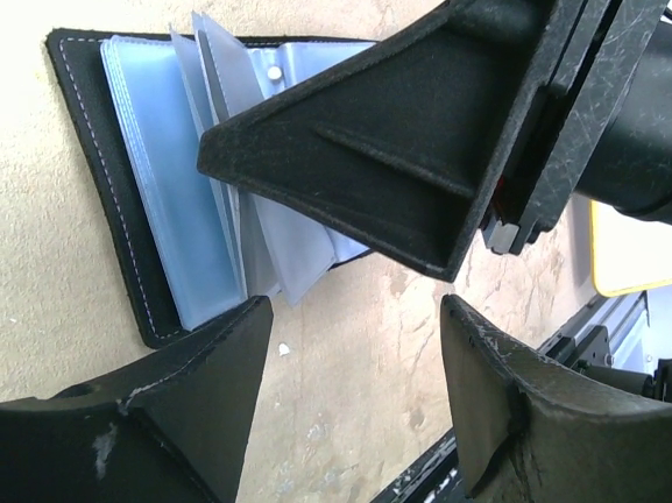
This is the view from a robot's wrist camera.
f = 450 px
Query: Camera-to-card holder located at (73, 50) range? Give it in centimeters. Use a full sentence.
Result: The image puts the card holder located at (73, 50) at a depth of 13.5cm.
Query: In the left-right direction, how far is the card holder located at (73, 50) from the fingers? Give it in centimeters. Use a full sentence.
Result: Centering the tool tip on the card holder located at (73, 50) calls for a sideways translation of 8.4cm to the left.
